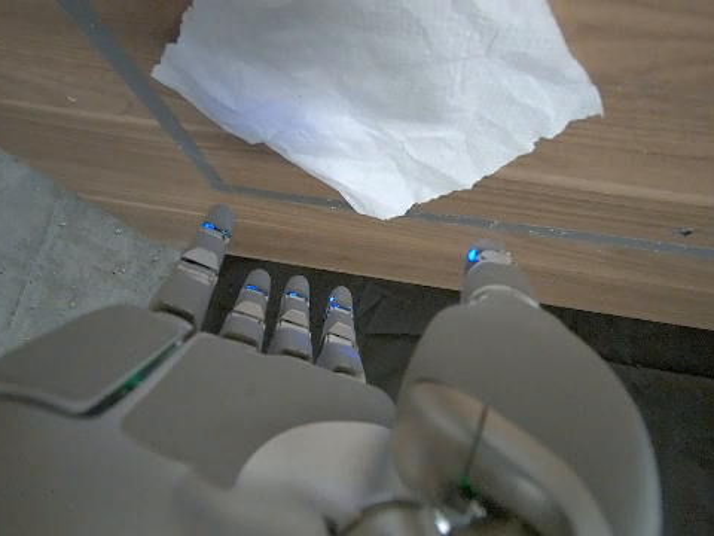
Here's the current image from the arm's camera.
Operator: Let me know the depth of point [259, 192]. Report lengths in cm. Answer in a sentence.
Robot: Its depth is about 33.2 centimeters.
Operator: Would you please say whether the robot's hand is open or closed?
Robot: The hand is open, with its thumb held apart from the fingers.
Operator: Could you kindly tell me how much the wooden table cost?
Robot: Sorry, I can't tell from the photo.
Operator: please estimate depth for the towel @ [386, 90]
Report lengths in cm. Tell me briefly.
Robot: Maybe 18.0 centimeters.
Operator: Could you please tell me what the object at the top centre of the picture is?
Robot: A crumpled white paper towel.
